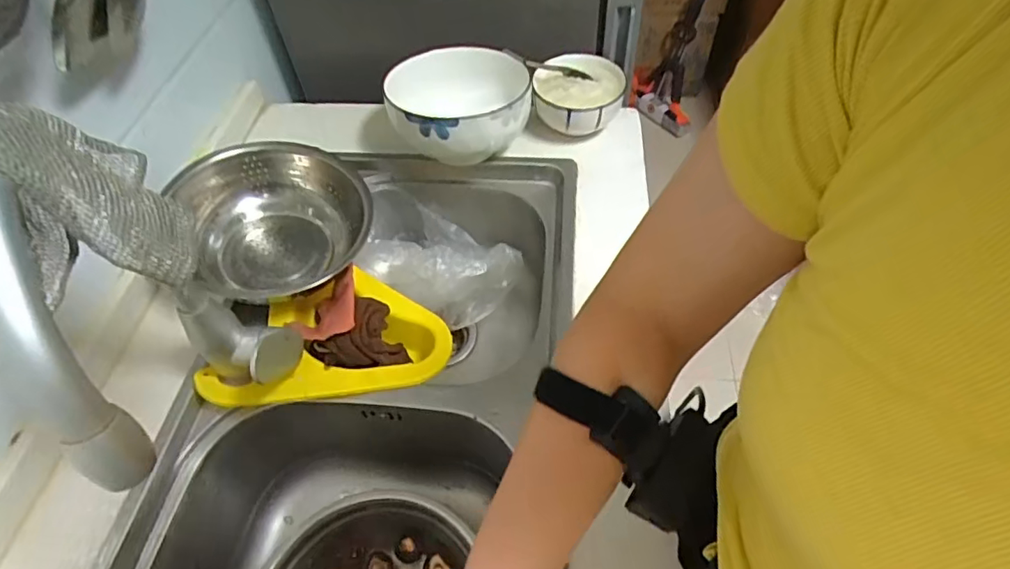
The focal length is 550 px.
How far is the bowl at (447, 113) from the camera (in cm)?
71.9
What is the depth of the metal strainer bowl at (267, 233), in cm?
65.8
